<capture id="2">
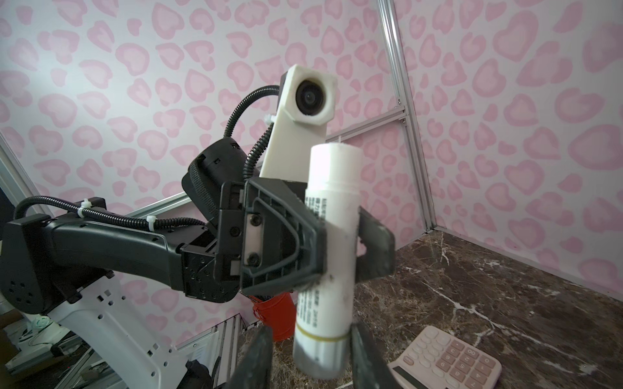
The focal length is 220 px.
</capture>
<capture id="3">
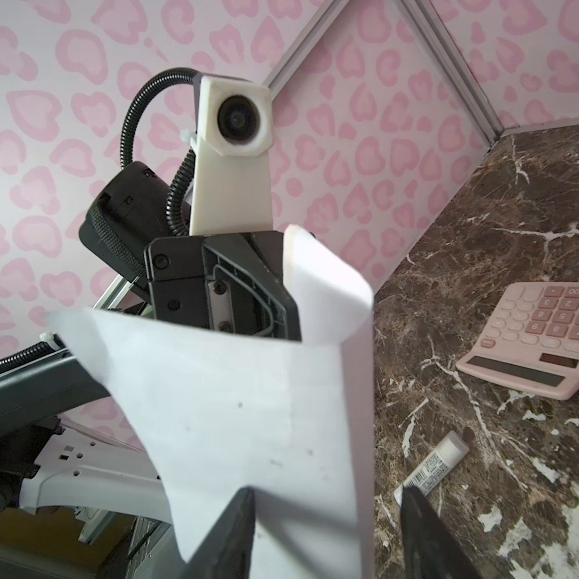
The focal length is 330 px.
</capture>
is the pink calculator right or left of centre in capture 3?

right

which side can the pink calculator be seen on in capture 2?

right

